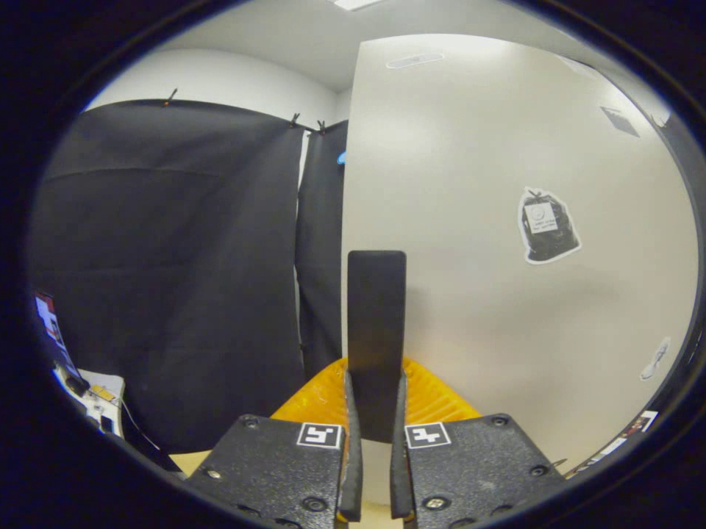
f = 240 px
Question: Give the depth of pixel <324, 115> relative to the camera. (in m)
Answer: 1.329 m

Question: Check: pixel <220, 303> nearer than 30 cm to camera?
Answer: nope

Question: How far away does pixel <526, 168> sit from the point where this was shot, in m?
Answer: 0.112 m

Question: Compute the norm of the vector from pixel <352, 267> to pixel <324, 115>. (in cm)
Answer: 170.2 cm

